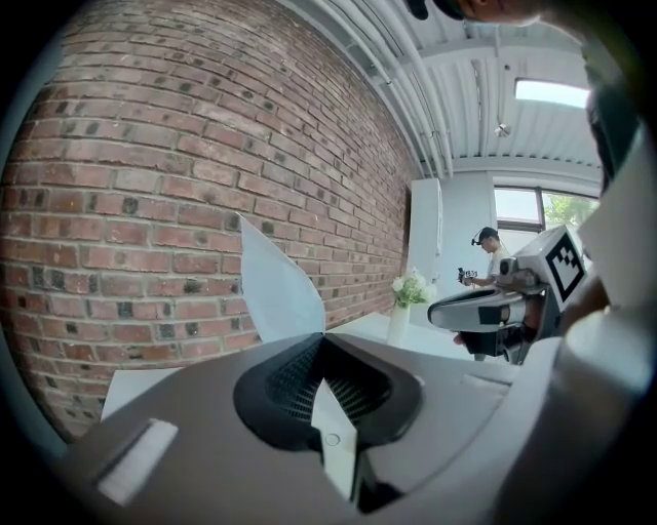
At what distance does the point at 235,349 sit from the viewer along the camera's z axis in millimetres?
396

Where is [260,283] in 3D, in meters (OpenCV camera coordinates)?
(-0.058, 0.021, 0.129)

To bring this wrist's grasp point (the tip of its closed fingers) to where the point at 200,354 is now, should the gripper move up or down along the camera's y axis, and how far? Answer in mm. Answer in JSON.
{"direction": "down", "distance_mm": 210}

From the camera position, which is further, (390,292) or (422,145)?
(422,145)

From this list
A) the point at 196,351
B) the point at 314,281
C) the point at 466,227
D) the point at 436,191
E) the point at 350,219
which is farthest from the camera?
the point at 466,227

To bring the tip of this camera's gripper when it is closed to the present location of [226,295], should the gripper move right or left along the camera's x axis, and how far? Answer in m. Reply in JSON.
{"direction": "left", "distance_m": 0.279}

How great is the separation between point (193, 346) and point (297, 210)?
1.707 ft

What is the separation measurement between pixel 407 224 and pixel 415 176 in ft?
2.762

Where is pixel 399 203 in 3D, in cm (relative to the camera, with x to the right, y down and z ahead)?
(66.6, -50.8, 127.7)

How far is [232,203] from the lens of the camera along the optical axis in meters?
0.363

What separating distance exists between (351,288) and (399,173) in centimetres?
119.5

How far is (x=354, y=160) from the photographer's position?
730 millimetres

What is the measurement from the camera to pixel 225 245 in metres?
0.363

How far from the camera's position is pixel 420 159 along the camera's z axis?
187.9 centimetres

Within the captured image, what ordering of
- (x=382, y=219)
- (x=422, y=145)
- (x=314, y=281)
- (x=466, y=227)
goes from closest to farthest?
(x=314, y=281)
(x=382, y=219)
(x=422, y=145)
(x=466, y=227)

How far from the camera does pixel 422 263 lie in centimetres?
126.0

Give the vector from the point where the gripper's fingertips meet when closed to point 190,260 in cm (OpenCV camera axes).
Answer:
(-33.5, -5.0, 19.4)

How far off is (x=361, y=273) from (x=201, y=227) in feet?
2.549

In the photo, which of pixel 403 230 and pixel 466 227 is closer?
pixel 403 230

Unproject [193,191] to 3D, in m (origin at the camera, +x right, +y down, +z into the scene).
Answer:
(-0.319, -0.166, 0.288)

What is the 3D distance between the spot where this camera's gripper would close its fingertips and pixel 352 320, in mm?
826

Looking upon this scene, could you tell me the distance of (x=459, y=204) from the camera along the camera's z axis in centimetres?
195.8

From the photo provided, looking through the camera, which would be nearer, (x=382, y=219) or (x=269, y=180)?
(x=269, y=180)

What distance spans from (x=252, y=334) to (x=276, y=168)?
1.754ft

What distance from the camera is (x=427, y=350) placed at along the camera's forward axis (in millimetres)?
531

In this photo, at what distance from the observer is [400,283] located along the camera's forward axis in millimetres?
519

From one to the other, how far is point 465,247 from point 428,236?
1359 millimetres
